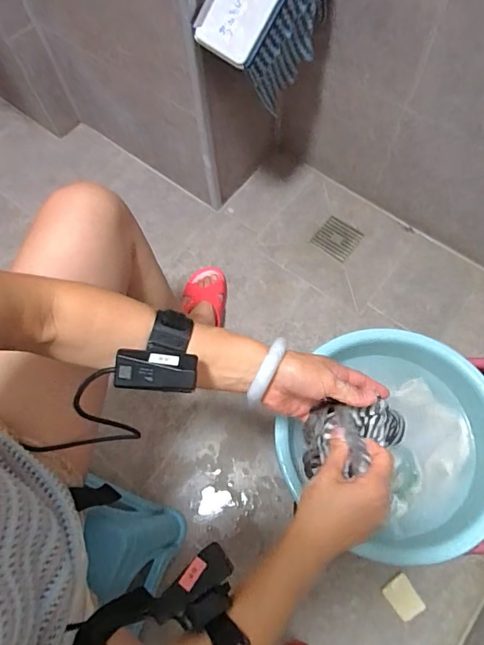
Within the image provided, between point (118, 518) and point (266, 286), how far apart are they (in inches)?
22.38

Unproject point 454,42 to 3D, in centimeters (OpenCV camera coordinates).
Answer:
(33.9, -44.6, 72.2)

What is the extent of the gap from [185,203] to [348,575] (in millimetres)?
868

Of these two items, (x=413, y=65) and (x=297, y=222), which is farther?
(x=297, y=222)

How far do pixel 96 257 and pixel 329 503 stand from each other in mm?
383

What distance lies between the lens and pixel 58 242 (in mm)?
525

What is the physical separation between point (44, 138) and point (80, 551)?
1062mm

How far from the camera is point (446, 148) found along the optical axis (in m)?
0.864

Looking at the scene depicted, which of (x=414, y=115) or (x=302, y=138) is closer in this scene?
(x=414, y=115)

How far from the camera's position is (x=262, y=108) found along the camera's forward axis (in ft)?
2.761

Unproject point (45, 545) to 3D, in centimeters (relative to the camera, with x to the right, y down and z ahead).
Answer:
(-18.2, 20.7, 42.0)

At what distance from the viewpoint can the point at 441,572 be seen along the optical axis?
784mm

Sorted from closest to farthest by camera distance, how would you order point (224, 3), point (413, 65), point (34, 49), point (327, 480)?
1. point (327, 480)
2. point (224, 3)
3. point (413, 65)
4. point (34, 49)

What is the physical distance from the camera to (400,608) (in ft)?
2.514

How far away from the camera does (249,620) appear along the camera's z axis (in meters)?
0.362

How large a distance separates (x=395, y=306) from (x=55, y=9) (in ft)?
2.994

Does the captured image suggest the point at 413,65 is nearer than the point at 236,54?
No

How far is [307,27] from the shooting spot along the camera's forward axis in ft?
2.478

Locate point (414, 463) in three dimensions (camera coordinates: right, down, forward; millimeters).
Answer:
(229, 187, 600)

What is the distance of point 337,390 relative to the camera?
0.441 meters

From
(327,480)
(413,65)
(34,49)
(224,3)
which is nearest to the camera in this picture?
(327,480)

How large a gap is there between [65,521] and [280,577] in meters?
0.237

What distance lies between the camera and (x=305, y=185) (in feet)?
3.708
